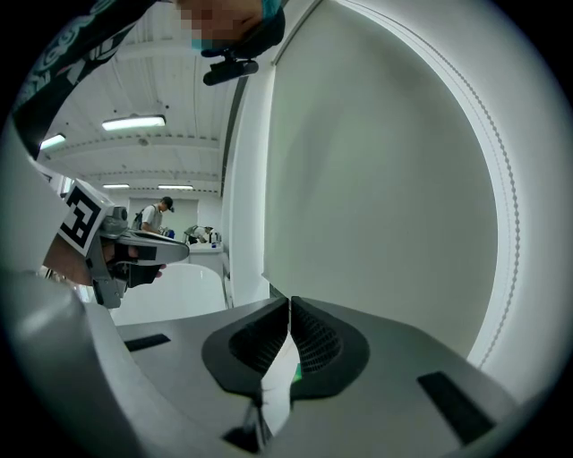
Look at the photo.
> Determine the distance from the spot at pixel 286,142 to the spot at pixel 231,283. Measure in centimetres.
About 80.7 cm.
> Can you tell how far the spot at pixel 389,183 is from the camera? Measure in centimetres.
Roughly 18.7 cm from the viewpoint.
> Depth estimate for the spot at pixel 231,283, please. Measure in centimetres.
Roughly 73.6 cm.
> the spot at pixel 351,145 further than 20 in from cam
Nope.
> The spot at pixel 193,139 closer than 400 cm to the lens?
Yep.
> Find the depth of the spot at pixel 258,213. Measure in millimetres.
Close to 749 mm.
